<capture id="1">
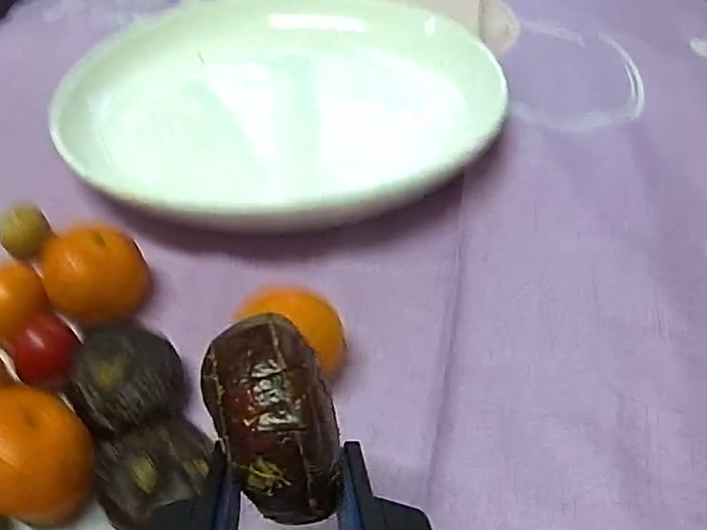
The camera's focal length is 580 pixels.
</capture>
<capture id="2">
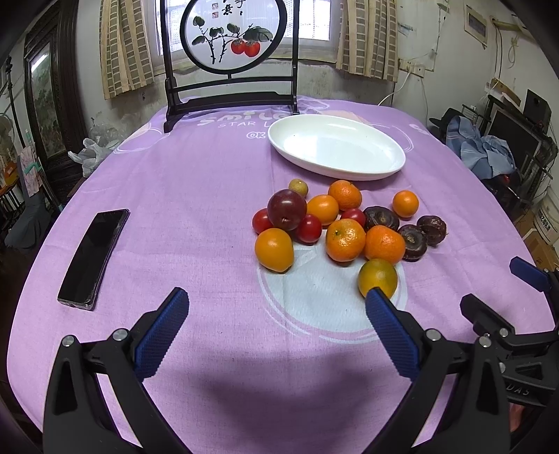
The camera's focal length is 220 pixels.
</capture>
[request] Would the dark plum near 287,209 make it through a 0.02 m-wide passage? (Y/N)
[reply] N
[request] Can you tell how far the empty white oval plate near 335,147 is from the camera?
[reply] about 0.382 m
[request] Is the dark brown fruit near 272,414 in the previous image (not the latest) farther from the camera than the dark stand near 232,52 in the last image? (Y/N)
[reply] N
